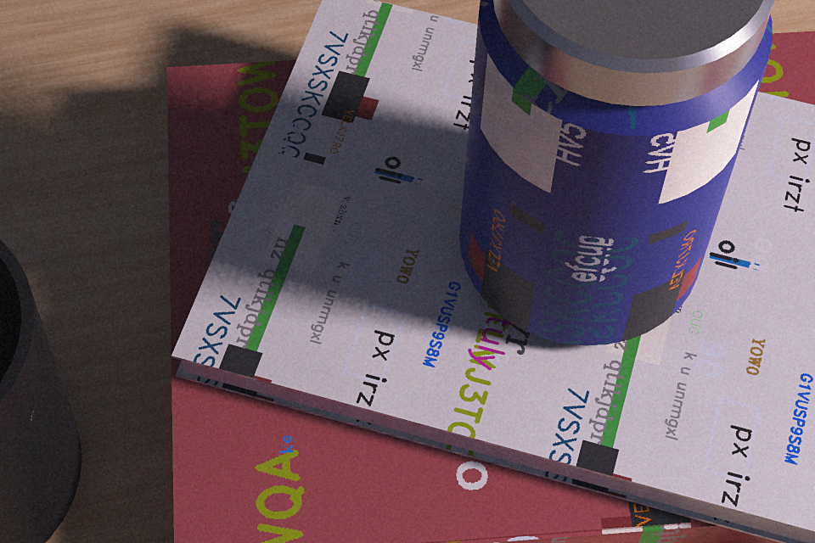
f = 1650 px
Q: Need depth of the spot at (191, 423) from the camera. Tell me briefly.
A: It's roughly 0.435 metres from the lens.
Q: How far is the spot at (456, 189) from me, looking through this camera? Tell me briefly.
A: Around 0.462 metres.
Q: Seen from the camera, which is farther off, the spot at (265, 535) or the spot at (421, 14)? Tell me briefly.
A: My answer is the spot at (421, 14).
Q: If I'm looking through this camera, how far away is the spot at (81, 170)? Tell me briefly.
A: Maybe 0.506 metres.
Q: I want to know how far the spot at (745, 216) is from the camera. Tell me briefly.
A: 0.459 metres from the camera.
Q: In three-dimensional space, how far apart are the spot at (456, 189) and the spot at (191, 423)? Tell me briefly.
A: 0.098 metres or so.
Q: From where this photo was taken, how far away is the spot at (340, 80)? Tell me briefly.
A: That's 0.481 metres.
